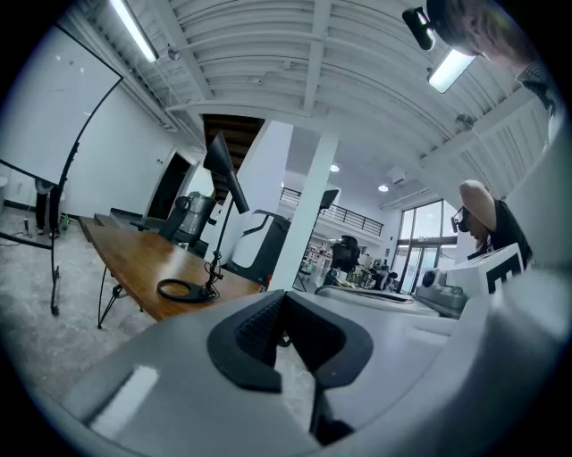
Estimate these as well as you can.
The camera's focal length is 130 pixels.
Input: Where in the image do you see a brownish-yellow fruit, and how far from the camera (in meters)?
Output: I don't see a brownish-yellow fruit.
Input: Find a lamp. Give the pixel, then the depth in meters.
Output: [234, 186], 0.49 m
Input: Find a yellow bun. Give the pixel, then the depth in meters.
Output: I can't find the yellow bun in this picture.
